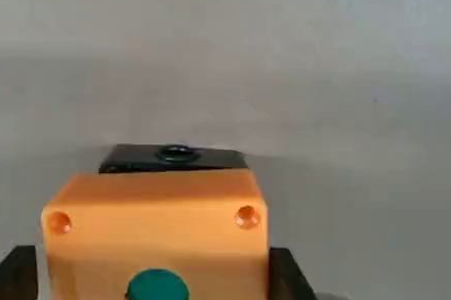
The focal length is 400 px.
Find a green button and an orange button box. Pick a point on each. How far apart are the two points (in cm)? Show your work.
Green button: at (157, 293), depth ≈ 13.4 cm
Orange button box: at (157, 266), depth ≈ 13.2 cm
Gap across the image ≈ 0.9 cm
Depth gap = 13.4 - 13.2 = 0.2 cm
Distance = √(gap across the image² + depth gap²) = √(0.9² + 0.2²) = 0.9 cm
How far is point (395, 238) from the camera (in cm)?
21.5
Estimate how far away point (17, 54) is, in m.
0.20
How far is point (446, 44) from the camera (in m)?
0.19
